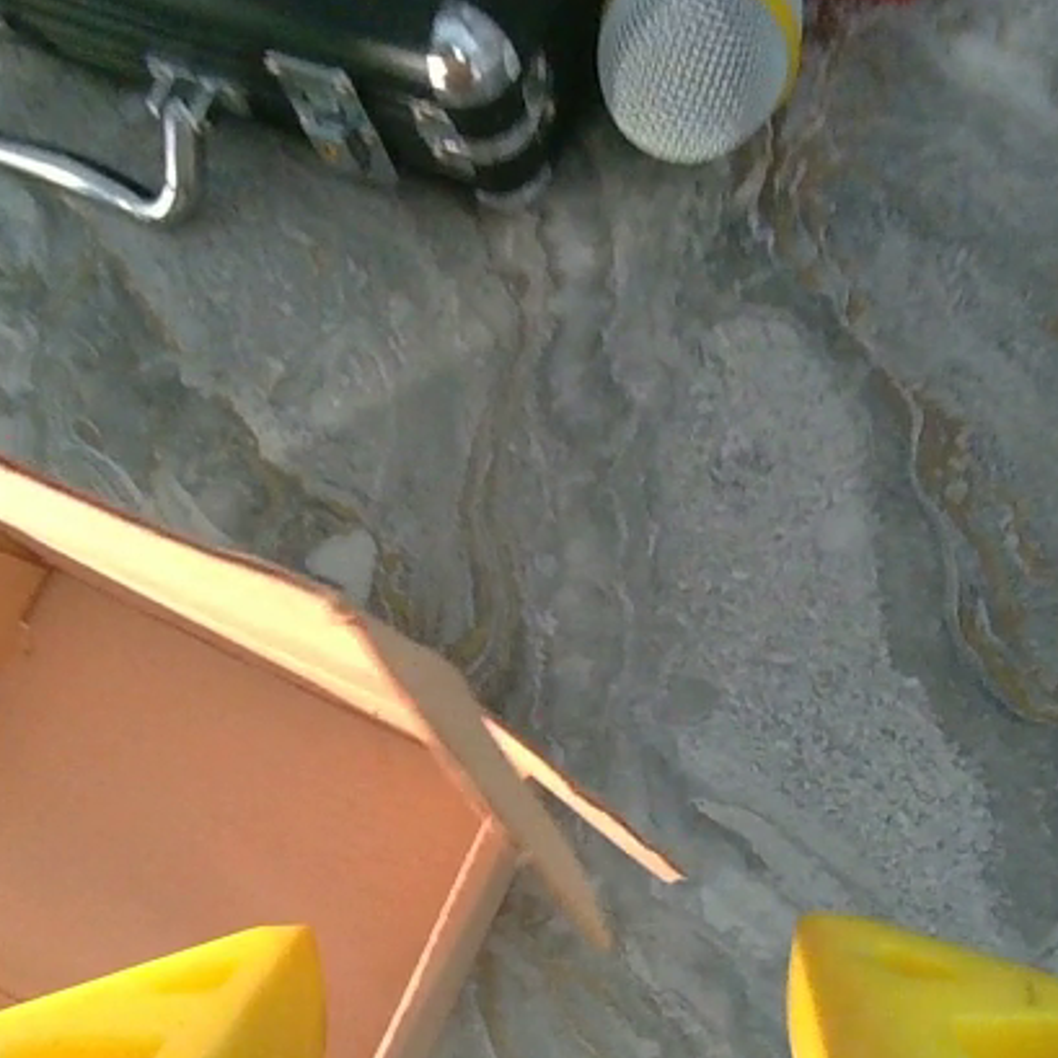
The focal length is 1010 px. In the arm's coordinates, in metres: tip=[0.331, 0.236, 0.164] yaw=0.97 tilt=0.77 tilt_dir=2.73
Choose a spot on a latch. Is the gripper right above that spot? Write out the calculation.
Latch: pixel (340, 130)
Going straight down, the gripper lands at: (671, 935)
Offset right in the image ≈ -0.072 m
Offset up in the image ≈ 0.201 m
Image right, in the arm's axes = (cos(yaw), sin(yaw)) = (cos(0.97), sin(0.97)) = (0.565, 0.825)
Image up, in the arm's axes = (-sin(yaw), cos(yaw)) = (-0.825, 0.565)
Move = offset right · image right + offset up · image up = -0.072 · (0.565, 0.825) + 0.201 · (-0.825, 0.565) = (-0.207, 0.054) m
Target = tip + move = (0.331, 0.236) + (-0.207, 0.054) = (0.124, 0.290) m
Length of the move = √((-0.207)² + 0.054²) = 0.214 m
Lined up (within 0.02 m)? 0.214 ≥ 0.02, so no
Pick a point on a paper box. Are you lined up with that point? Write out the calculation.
Paper box: pixel (109, 746)
Going straight down, the gripper lands at: (671, 935)
Offset right in the image ≈ -0.142 m
Offset up in the image ≈ 0.047 m
Image right, in the arm's axes = (cos(yaw), sin(yaw)) = (cos(0.97), sin(0.97)) = (0.565, 0.825)
Image up, in the arm's axes = (-sin(yaw), cos(yaw)) = (-0.825, 0.565)
Move = offset right · image right + offset up · image up = -0.142 · (0.565, 0.825) + 0.047 · (-0.825, 0.565) = (-0.119, -0.091) m
Target = tip + move = (0.331, 0.236) + (-0.119, -0.091) = (0.212, 0.145) m
Length of the move = √((-0.119)² + (-0.091)²) = 0.150 m
Lined up (within 0.02 m)? 0.150 ≥ 0.02, so no
